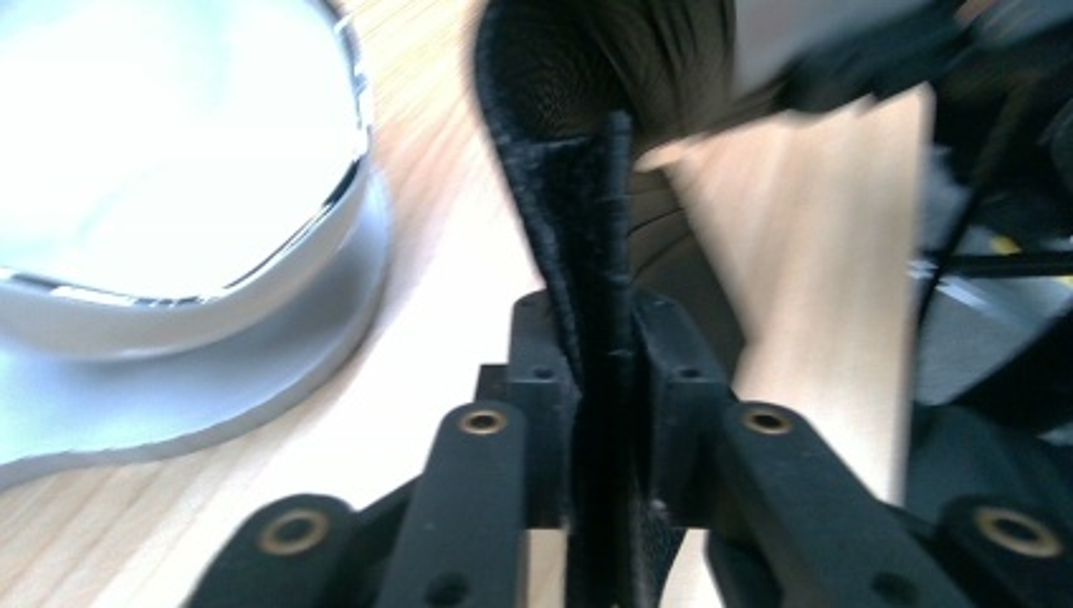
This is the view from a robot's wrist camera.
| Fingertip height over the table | 101 mm |
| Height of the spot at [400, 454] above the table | 0 mm |
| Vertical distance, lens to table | 199 mm |
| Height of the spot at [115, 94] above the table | 45 mm |
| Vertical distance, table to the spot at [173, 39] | 60 mm |
